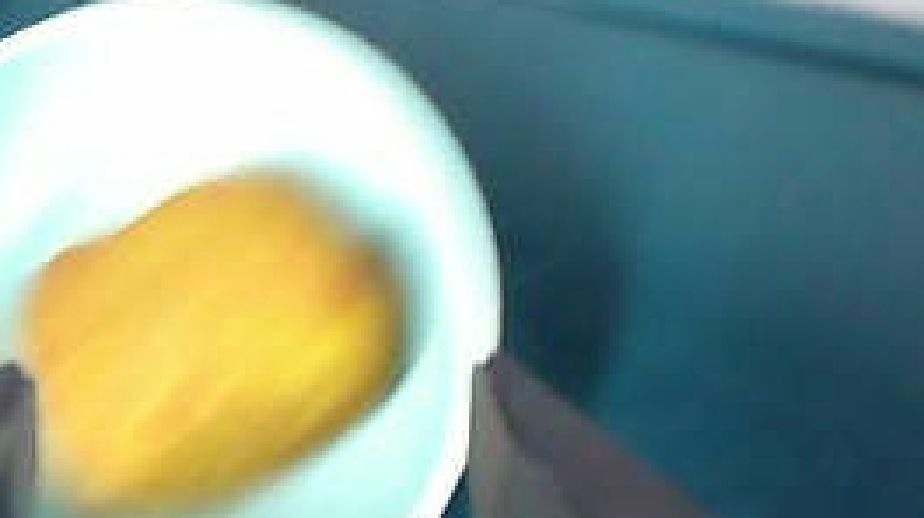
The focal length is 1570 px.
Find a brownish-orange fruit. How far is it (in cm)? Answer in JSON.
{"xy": [211, 334], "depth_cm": 26.7}
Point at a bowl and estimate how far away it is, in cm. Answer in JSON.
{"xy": [131, 92], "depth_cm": 29.8}
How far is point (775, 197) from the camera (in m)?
0.301
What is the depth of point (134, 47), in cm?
29.1
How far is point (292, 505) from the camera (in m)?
0.278
